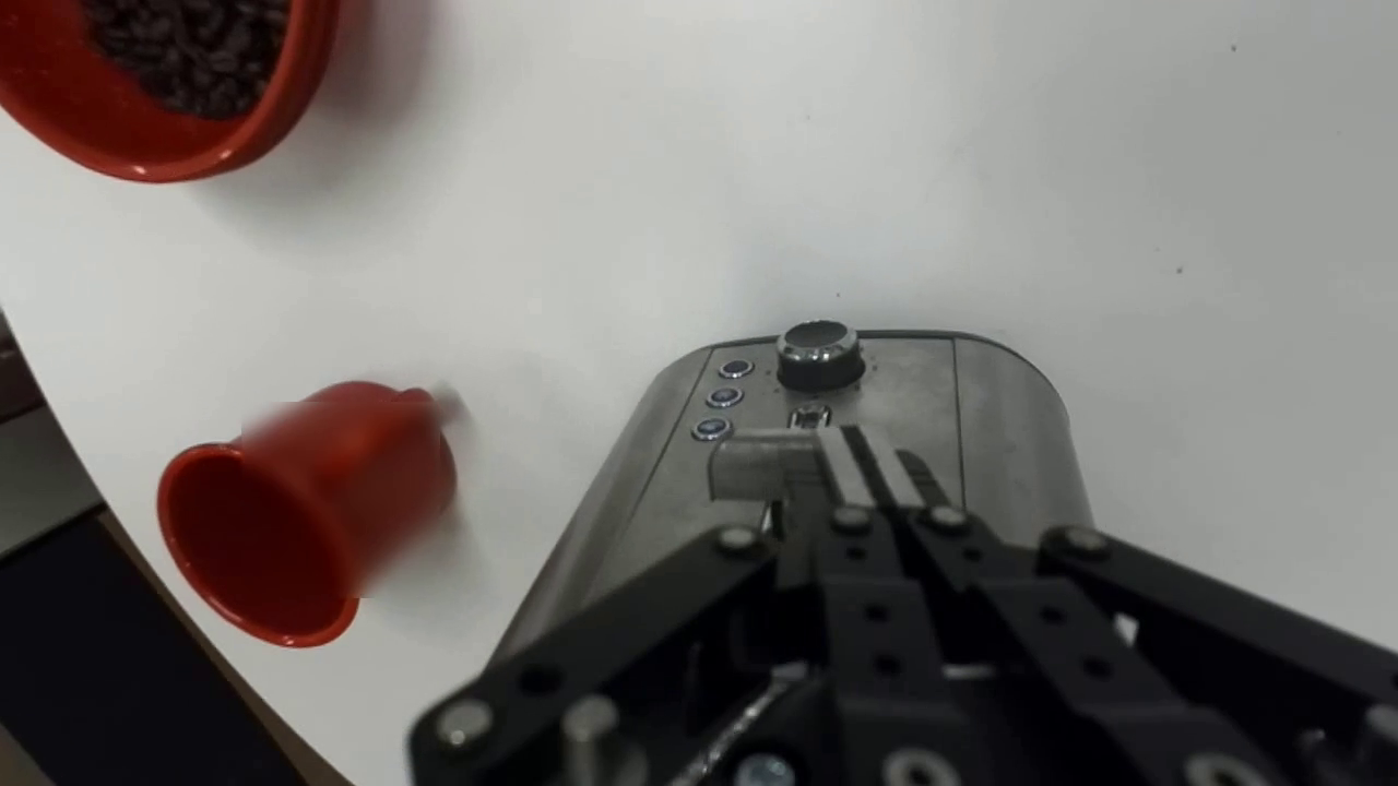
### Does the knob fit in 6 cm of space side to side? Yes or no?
yes

